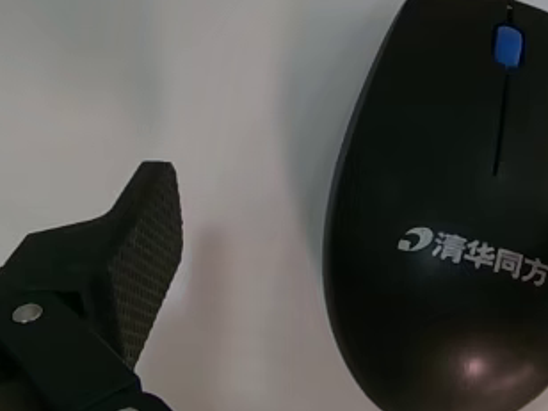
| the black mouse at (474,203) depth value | 16 cm |
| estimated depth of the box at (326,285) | not found |
